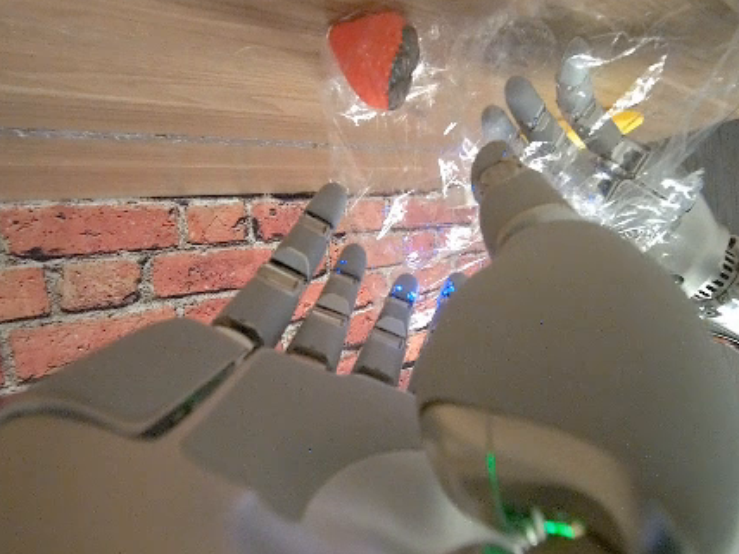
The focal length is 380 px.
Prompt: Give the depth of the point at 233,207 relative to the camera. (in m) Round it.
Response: 0.65 metres

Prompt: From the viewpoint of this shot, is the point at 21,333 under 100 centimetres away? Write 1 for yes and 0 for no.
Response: 1

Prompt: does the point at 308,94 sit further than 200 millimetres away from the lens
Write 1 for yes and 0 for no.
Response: 1

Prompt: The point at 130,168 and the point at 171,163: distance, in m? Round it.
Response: 0.04 metres

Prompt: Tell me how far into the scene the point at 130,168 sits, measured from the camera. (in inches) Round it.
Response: 17 inches

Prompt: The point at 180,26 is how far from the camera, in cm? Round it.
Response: 20 centimetres

